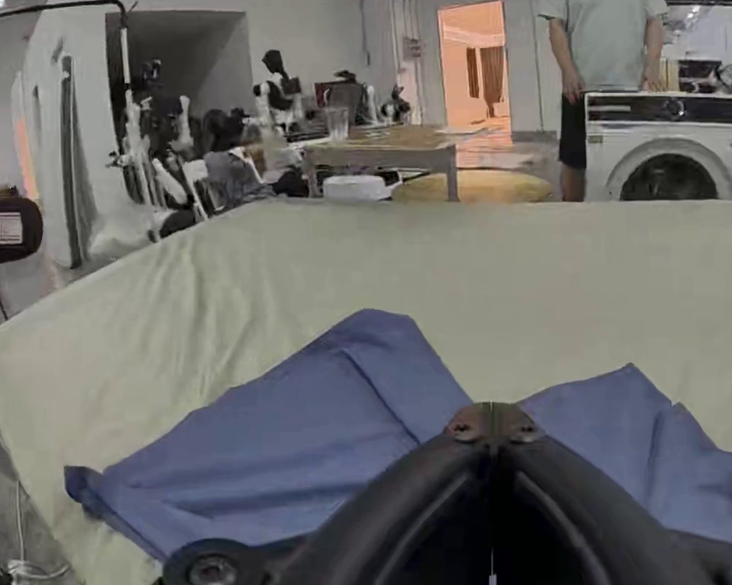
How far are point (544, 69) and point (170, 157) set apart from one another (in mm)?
5105

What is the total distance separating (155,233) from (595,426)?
3.287 meters

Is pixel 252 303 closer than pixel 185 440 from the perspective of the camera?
No

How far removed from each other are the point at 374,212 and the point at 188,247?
52.5 cm

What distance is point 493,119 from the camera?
5.731m

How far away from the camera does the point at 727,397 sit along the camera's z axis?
0.882 feet

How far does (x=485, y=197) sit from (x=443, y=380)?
1401 mm

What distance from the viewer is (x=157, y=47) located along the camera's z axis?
448.8 centimetres

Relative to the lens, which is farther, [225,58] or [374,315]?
[225,58]

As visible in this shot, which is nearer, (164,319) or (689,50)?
(164,319)

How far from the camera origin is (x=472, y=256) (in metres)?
0.713

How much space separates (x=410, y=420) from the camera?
14.51 inches

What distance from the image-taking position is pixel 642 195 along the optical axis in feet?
3.540

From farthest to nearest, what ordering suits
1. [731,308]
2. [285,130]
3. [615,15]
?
1. [285,130]
2. [615,15]
3. [731,308]

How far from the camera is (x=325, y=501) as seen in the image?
313mm

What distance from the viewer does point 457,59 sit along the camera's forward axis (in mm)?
5555

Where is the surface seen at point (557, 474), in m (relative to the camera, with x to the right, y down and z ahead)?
(0.038, 0.041, 0.076)

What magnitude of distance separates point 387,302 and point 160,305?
449 mm

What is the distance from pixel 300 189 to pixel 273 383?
3.431 m

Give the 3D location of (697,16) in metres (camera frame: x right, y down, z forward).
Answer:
(5.527, -4.836, 4.149)

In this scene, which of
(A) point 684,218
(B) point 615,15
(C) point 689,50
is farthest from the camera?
(C) point 689,50

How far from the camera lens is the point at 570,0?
1285 mm

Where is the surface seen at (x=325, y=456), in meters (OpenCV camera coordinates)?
(-0.043, 0.148, 0.355)
